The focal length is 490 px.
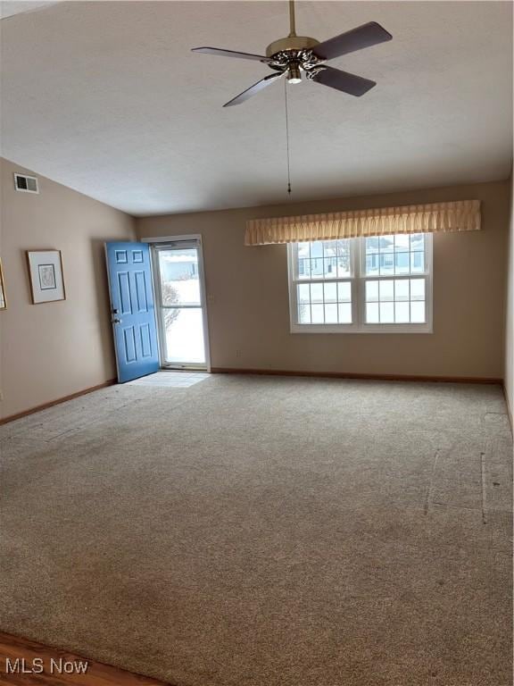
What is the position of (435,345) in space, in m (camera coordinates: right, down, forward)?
(2.16, 0.03, 5.95)

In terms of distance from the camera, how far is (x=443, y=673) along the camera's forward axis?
6.03ft

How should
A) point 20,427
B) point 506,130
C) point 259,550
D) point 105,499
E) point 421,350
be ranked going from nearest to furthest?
point 259,550 → point 105,499 → point 506,130 → point 20,427 → point 421,350

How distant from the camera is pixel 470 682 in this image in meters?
1.79

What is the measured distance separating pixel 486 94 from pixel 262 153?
211cm

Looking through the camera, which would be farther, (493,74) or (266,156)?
(266,156)

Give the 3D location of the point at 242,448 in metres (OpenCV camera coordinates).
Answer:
(-0.13, 0.90, 4.17)

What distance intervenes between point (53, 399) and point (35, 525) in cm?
298

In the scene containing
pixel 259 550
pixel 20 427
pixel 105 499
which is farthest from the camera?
pixel 20 427

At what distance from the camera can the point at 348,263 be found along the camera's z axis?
6305mm

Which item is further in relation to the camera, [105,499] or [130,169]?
[130,169]

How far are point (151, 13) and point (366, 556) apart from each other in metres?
3.38

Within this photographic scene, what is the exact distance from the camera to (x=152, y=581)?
2.49 m

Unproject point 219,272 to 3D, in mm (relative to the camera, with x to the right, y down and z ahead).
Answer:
(-538, -993, 6961)

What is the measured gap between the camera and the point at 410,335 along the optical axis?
6043 mm

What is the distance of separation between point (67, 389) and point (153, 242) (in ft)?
8.39

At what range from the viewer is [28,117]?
4.30 metres

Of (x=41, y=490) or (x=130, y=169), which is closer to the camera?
(x=41, y=490)

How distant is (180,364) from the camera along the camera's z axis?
25.2 feet

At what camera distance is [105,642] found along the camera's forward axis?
2094 millimetres

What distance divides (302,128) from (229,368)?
12.0ft

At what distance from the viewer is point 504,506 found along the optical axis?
299cm

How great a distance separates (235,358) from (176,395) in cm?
130
